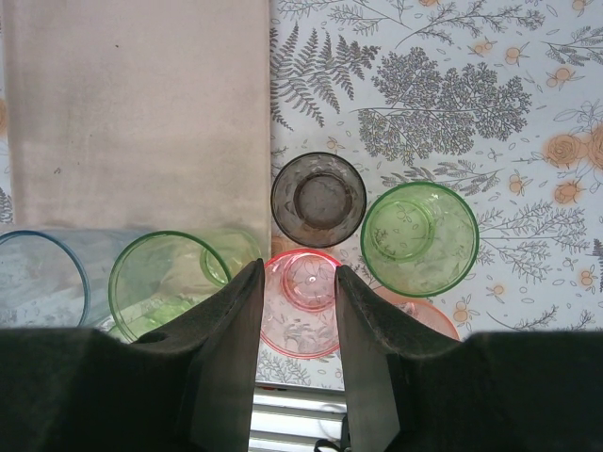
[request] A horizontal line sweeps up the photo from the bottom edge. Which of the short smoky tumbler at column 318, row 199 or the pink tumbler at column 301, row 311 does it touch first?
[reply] the pink tumbler
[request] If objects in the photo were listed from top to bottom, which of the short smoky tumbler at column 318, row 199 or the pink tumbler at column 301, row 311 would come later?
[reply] the pink tumbler
